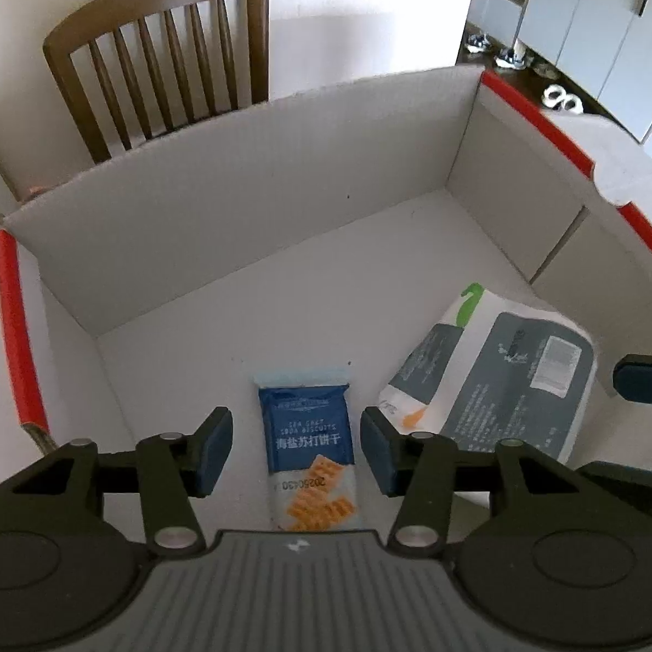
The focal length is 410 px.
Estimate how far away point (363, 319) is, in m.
0.24
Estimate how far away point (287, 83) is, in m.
0.93
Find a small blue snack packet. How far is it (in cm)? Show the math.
Position in the image: (308, 438)
Edge pixels: (267, 456), (352, 449)
Apparent size = sqrt((352 - 267)^2 + (456 - 449)^2) = 85 px
Real size ≈ 4.2 cm
Distance from the camera = focal length * real size / apparent size = 410 * 4.2 / 85 = 20.3 cm
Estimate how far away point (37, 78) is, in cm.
63.7
